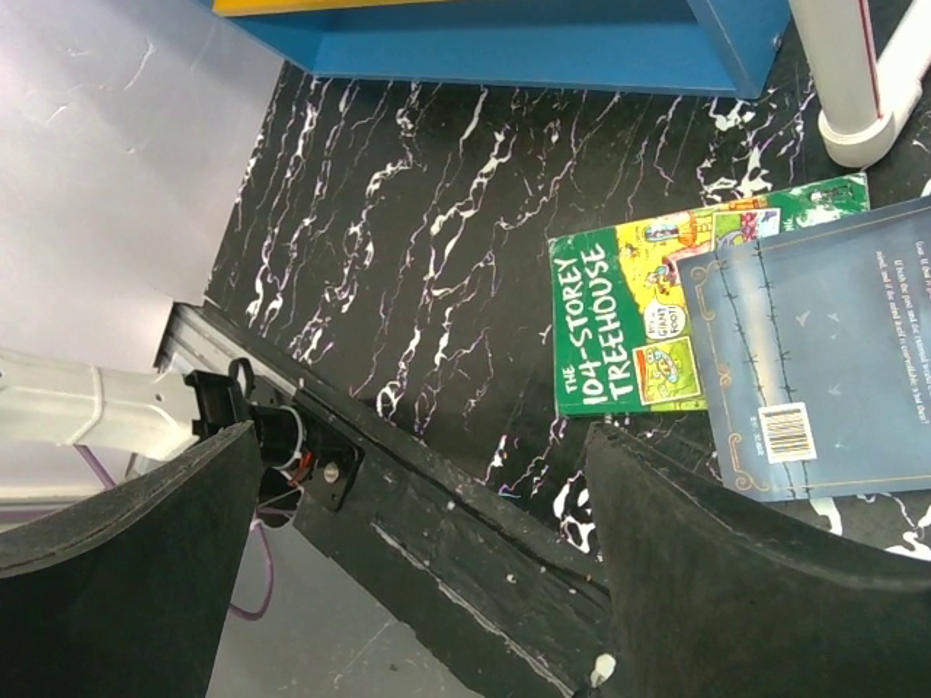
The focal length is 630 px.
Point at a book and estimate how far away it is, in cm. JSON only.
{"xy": [870, 316], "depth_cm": 32.6}
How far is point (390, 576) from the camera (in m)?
0.561
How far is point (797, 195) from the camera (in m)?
0.369
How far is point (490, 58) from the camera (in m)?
0.562
